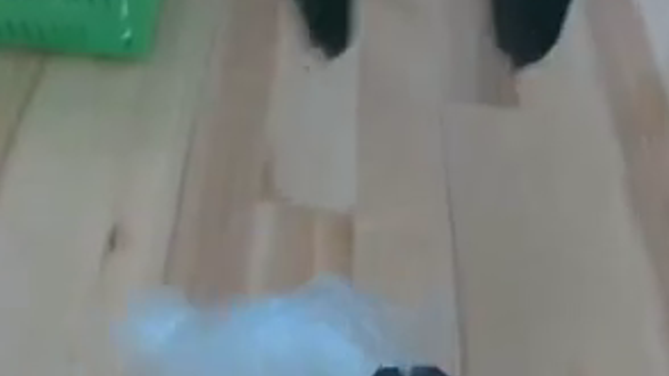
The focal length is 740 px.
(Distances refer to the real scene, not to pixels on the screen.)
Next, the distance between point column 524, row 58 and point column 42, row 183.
~0.266 m
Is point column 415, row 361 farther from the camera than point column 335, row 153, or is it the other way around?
That would be point column 335, row 153.
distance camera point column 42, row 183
It's 0.327 m away.
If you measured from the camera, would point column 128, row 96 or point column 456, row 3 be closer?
Point column 128, row 96 is closest.
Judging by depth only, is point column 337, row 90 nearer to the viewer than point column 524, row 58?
nope
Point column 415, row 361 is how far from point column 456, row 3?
Straight line: 0.243 m.
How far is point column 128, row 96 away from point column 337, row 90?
Close to 0.104 m.
